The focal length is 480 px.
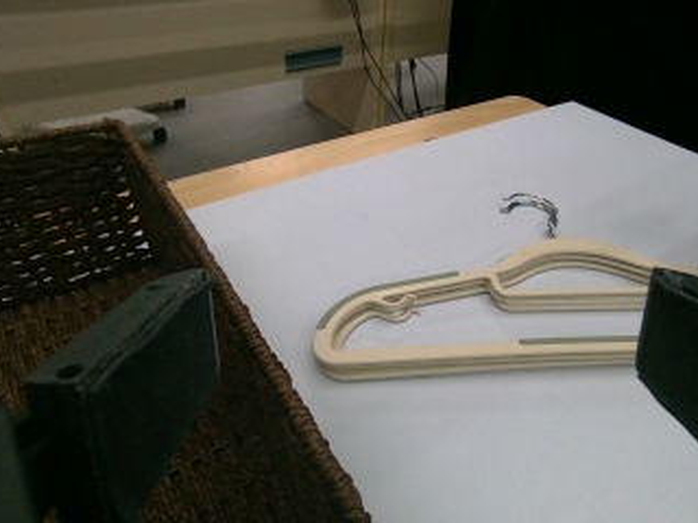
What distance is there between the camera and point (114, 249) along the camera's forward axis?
366 mm

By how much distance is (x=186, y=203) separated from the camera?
1.620 feet

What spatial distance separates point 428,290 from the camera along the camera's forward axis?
1.202 feet

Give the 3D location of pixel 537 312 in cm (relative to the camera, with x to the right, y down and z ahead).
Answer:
(14.5, 3.9, 35.4)

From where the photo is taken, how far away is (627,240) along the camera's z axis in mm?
424

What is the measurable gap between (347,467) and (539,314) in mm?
186

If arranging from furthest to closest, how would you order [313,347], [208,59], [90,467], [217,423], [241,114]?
1. [241,114]
2. [208,59]
3. [313,347]
4. [217,423]
5. [90,467]

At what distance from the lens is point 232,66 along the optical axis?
145.5 cm

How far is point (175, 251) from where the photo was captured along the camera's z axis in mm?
263

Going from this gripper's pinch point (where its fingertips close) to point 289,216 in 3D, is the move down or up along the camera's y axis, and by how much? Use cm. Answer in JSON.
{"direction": "up", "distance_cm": 4.9}

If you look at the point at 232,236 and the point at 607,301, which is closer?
the point at 607,301

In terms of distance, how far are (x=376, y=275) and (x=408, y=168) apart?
184 mm

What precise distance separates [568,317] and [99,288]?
1.153 ft

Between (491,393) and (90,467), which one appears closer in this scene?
(90,467)

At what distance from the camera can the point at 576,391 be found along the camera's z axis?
0.976 feet

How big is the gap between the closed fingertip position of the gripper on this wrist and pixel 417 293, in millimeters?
256

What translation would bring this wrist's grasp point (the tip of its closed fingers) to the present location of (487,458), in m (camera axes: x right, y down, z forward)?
(0.062, 0.104, 0.150)

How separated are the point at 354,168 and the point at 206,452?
1.116 feet

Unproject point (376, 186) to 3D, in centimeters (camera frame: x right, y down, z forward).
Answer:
(2.9, -7.8, 49.2)

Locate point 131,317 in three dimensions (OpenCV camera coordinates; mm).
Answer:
(-34, 9, 78)

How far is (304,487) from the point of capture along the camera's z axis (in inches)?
6.34

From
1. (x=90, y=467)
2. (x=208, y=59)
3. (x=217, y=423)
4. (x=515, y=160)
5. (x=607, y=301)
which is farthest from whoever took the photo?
(x=208, y=59)

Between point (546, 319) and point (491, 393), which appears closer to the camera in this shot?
point (491, 393)

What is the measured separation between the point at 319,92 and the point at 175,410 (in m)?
2.177

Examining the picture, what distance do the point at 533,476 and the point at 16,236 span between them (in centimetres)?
35.6

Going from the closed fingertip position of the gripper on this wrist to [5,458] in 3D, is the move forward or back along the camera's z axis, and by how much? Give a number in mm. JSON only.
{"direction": "back", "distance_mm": 57}

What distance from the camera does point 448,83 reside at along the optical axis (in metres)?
1.564
